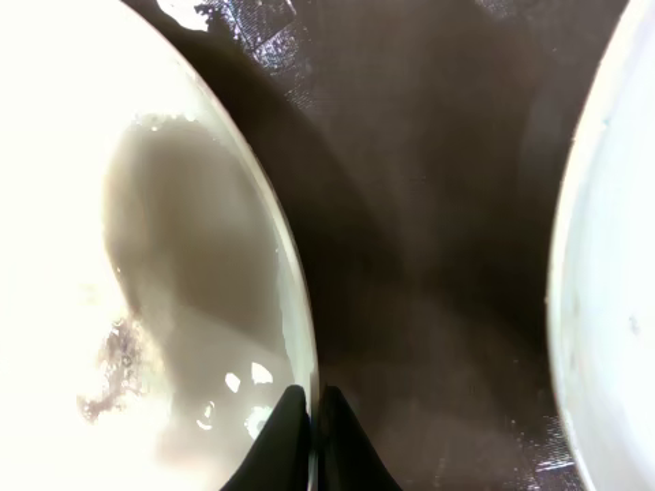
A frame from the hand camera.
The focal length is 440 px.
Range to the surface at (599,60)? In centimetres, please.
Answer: 8.1 centimetres
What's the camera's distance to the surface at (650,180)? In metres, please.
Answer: 0.072 metres
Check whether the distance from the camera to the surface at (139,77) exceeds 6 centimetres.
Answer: yes
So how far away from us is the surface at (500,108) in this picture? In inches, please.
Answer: 3.4 inches
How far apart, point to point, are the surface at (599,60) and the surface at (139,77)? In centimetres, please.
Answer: 9.7 centimetres
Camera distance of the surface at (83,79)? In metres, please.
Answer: 0.106 metres
